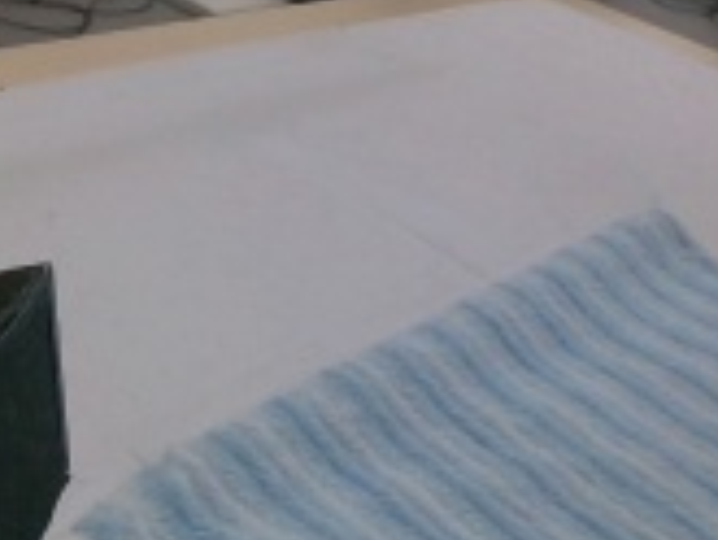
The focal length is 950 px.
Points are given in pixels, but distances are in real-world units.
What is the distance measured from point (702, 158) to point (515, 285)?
188 mm

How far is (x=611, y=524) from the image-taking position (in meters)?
0.24

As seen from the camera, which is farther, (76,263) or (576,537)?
(76,263)

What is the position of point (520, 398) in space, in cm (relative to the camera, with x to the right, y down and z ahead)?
(4.5, 3.7, 27.2)

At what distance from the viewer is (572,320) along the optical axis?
1.017 feet

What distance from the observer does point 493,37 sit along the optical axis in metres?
0.55

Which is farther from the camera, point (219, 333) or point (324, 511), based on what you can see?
point (219, 333)

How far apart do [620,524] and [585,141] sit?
9.58 inches

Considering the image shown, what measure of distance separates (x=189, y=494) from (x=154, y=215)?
128 millimetres

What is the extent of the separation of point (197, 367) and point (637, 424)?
126 millimetres

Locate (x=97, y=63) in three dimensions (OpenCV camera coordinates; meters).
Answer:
(-0.118, -0.093, 0.423)

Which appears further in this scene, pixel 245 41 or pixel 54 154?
pixel 245 41

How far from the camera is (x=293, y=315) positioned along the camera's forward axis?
286 millimetres

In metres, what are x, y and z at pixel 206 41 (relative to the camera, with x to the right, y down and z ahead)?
(-0.076, -0.113, 0.467)

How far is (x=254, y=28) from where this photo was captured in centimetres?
50.2

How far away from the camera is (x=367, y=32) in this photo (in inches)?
20.24

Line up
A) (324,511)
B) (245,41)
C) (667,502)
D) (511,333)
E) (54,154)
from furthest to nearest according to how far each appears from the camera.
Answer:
1. (245,41)
2. (54,154)
3. (511,333)
4. (667,502)
5. (324,511)

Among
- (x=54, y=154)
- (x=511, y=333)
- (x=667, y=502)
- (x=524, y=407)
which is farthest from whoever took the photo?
(x=54, y=154)

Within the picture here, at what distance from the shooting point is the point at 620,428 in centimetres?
27.1

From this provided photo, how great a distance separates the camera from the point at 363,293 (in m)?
0.30

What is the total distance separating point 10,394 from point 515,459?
187 millimetres

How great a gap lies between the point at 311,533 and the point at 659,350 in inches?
5.75

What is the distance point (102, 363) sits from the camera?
25.1 centimetres
